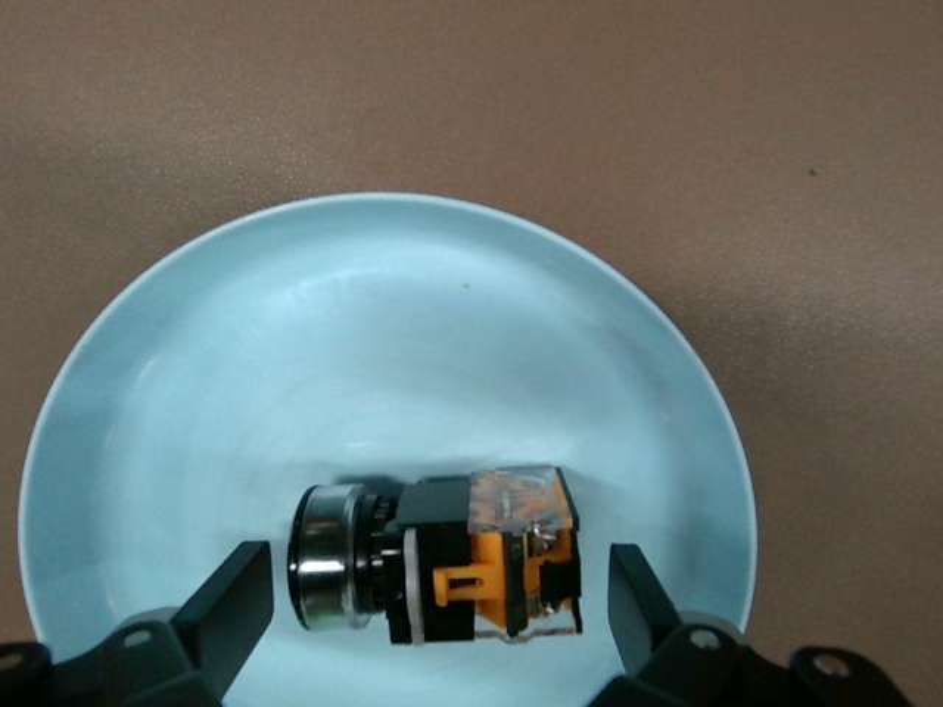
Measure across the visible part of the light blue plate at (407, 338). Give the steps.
True size ≈ 17.4 cm
Opposite edges: (30, 450), (741, 450)
Size in the image = 741 - 30 = 711 px
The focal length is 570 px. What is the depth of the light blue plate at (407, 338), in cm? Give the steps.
Distance = focal length × true size / size in the image = 570 × 17.4 / 711 = 13.9 cm
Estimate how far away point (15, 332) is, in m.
0.153
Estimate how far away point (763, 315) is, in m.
0.154
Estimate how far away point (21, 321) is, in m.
0.152
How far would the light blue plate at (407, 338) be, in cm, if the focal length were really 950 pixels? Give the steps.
Distance = focal length × true size / size in the image = 950 × 17.4 / 711 = 23.2 cm
